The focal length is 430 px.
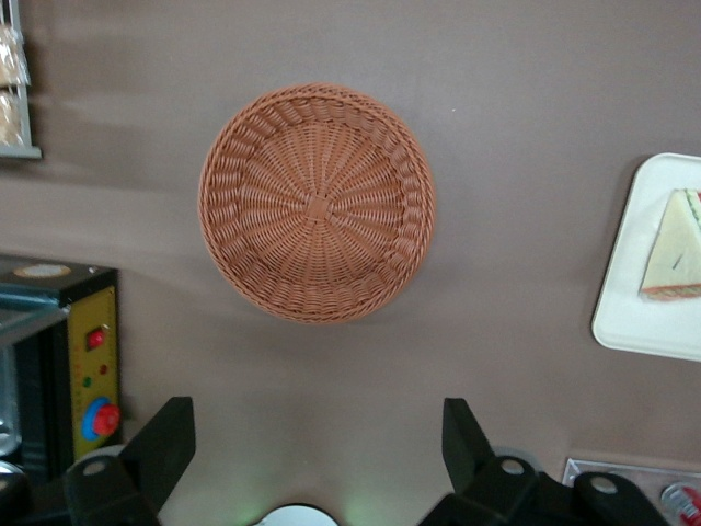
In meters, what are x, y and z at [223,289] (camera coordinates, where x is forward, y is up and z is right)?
(0.608, -0.030, -0.185)

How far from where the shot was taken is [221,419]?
2.153 feet

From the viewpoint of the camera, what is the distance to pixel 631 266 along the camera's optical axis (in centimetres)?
56.9

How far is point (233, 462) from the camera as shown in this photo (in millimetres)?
673

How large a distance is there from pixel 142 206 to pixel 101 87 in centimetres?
16.0

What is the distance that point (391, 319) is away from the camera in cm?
60.5

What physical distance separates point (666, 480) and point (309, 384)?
1.831 ft

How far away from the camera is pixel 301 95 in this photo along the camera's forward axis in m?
0.496

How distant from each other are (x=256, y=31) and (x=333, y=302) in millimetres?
358

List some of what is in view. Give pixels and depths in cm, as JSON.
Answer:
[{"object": "basket", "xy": [319, 203], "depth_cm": 56.6}, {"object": "tray", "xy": [635, 318], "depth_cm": 58.4}]

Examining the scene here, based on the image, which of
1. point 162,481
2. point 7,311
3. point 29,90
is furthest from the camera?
point 29,90

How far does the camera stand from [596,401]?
0.618m

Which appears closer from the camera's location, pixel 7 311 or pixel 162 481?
pixel 162 481

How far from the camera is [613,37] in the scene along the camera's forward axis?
0.511 meters

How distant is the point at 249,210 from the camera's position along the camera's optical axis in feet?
1.881

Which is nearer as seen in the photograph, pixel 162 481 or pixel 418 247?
pixel 162 481

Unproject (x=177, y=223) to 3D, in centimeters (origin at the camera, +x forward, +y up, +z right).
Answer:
(58.9, 6.4, -24.4)

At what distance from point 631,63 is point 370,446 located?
0.627 m
